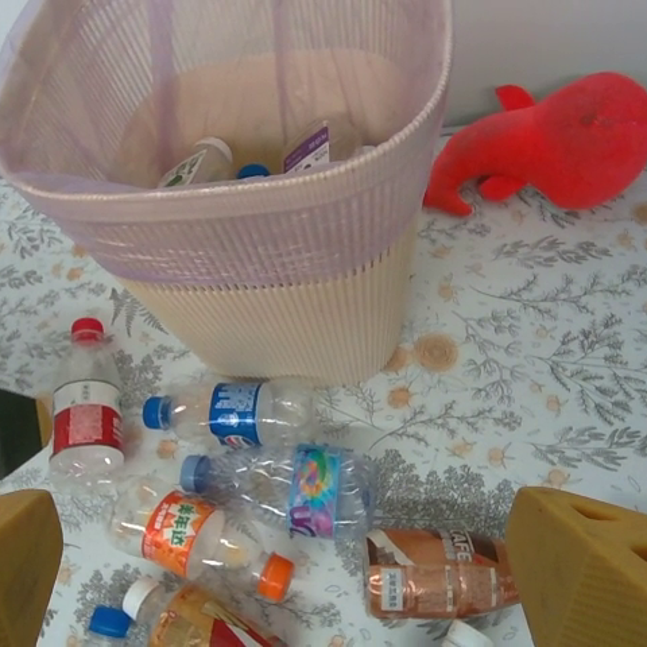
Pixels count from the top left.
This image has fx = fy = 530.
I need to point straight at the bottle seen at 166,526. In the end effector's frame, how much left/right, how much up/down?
left: 0.088 meters / down: 0.248 meters
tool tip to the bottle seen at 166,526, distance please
0.348 meters
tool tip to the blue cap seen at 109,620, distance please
0.393 meters
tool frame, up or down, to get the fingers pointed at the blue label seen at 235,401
down
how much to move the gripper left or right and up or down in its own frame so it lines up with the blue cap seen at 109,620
left: 0.133 meters / down: 0.315 meters
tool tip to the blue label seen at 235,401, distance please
0.360 meters
